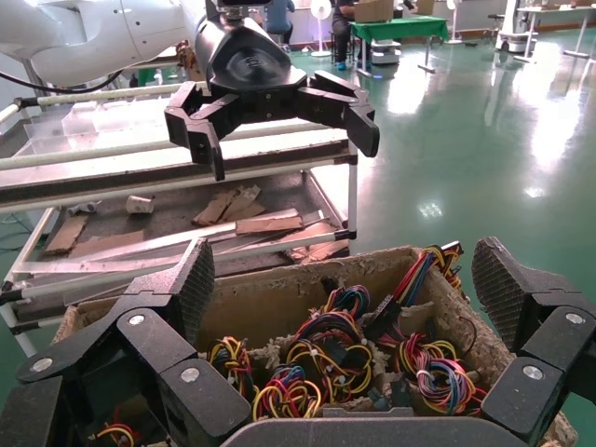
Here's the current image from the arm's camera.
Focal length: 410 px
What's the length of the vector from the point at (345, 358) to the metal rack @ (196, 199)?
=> 1510 mm
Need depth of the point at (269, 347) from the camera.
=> 393 mm
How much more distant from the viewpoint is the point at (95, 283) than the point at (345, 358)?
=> 880 mm
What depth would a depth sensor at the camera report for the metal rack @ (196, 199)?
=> 1787 mm
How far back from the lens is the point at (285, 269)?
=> 467 mm
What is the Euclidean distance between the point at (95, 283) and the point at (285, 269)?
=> 1001 mm
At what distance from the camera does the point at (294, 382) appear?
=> 295 mm
